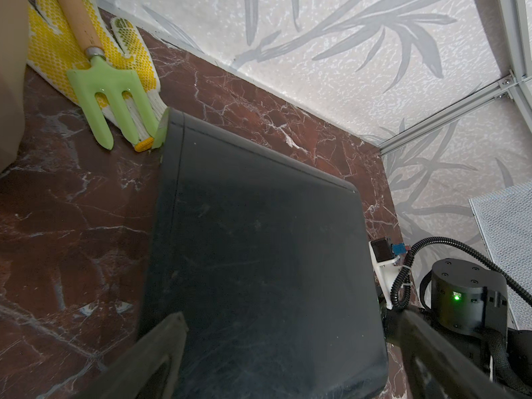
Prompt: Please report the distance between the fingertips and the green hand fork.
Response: 33 cm.

